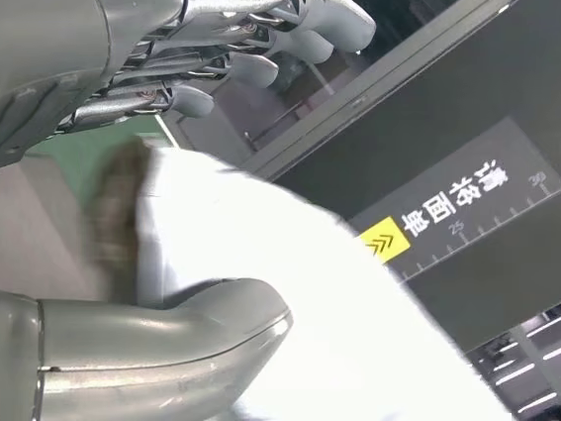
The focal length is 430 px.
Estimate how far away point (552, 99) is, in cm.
23.5
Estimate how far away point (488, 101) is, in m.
0.245
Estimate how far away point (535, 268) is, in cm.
24.0
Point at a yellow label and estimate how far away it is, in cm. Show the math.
Location: (383, 238)
Edges: (375, 225), (396, 256)
Apparent span = √((396 - 375)² + (256 - 225)²) = 37 px
Actual span ≈ 2.3 cm
Distance from the camera = focal length · actual span / apparent span = 430 · 2.3 / 37 = 26.7 cm
